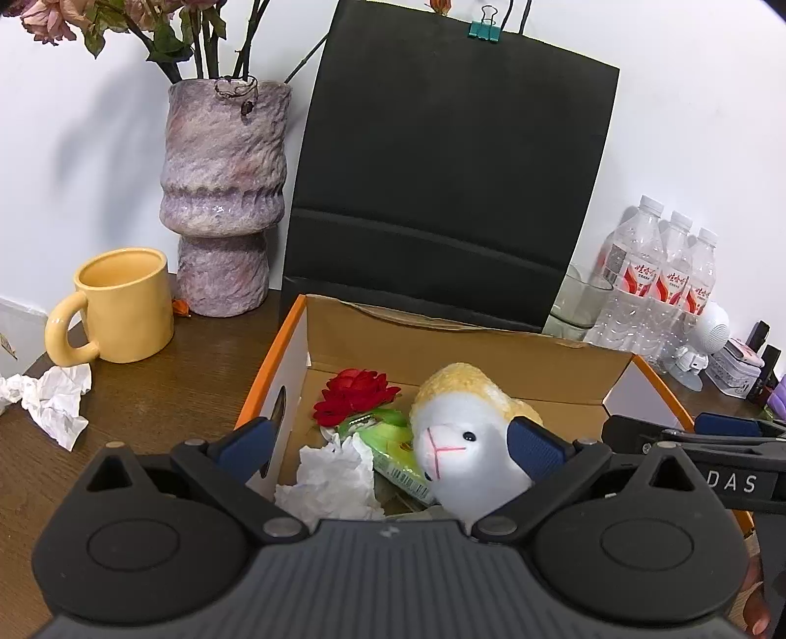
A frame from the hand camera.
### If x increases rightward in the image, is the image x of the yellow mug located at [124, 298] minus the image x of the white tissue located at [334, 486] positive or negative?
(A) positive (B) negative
B

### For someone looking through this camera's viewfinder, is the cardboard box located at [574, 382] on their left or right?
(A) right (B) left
A

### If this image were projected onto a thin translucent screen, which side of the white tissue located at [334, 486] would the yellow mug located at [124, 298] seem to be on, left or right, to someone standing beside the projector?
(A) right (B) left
B

